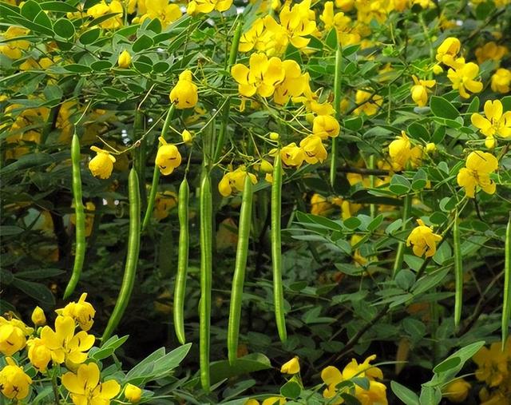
How far apart, point to point, are the yellow flower cluster at column 458, row 68 and the yellow flower at column 66, row 342 (cm)?
Answer:
40.3 cm
I need to know which is nearer the camera, the surface at column 255, row 89 or the yellow flower cluster at column 458, row 68.
Answer:
the surface at column 255, row 89
How far off is the green leaf at column 239, row 367 from whoever took this picture (cm)?
Answer:
104.1 cm
Estimate how far from the lens the surface at column 193, row 281 is. [cm]
Answer:
129.4 cm
Guess how far the hanging pod at column 239, row 268 is from the lens. [cm]
Answer:
92.7 cm
How far off is the green leaf at column 239, row 367 from the long slender pod at column 205, row 279 (cm)?
Answer:
14.0 cm
The surface at column 89, row 146 from the hanging pod at column 239, row 268, distance (cm)?
Answer:
26.1 cm
does the yellow flower at column 66, row 342 sit further than 200 cm away from the lens
True or false?
Answer:
false
